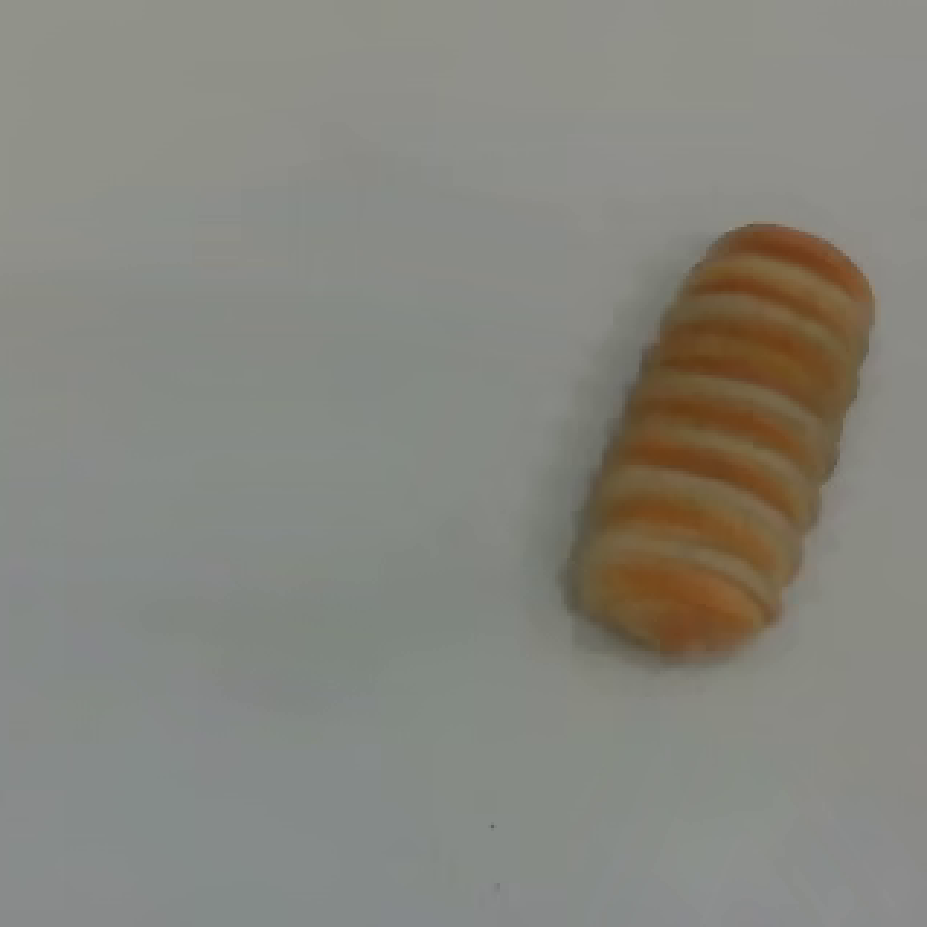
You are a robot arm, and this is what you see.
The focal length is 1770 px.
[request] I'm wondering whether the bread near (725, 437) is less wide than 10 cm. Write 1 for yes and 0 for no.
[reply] 1
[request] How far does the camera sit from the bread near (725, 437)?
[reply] The bread near (725, 437) sits 51.3 cm from the camera.
